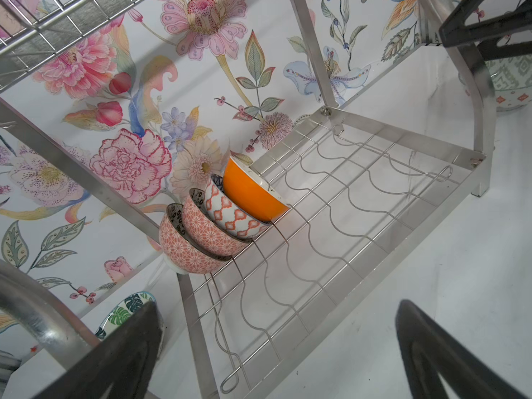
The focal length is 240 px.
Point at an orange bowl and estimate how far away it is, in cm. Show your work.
Position in the image: (249, 192)
Endpoints: (225, 170), (279, 216)
Size in pixels = √((279 − 225)² + (216 − 170)²) = 71 px
Actual size ≈ 9.2 cm
Distance = focal length × actual size ÷ size in pixels = 240 × 9.2 ÷ 71 = 31.1 cm
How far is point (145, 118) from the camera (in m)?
0.448
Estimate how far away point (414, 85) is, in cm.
49.4
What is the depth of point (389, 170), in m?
0.379
